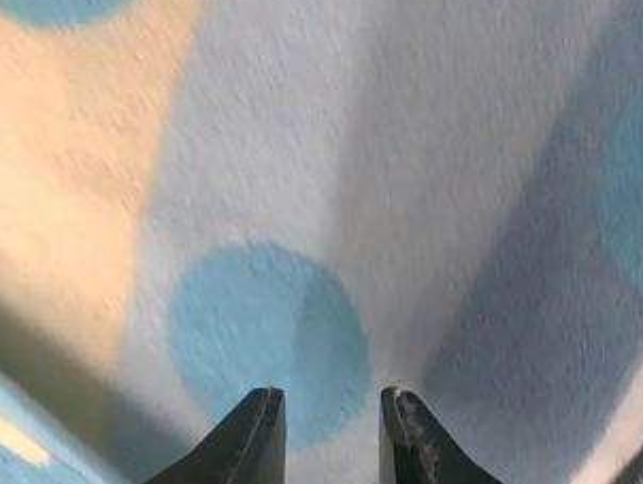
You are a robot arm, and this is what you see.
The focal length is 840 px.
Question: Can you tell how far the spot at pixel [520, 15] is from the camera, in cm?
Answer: 13.6 cm

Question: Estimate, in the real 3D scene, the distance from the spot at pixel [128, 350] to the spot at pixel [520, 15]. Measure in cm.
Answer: 10.6 cm

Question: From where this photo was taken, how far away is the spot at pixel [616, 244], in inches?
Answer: 5.6 in

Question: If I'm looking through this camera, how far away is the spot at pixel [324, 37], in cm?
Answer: 14.7 cm

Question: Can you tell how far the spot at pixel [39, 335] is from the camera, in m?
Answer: 0.188 m

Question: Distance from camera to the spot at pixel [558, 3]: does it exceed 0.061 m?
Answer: yes

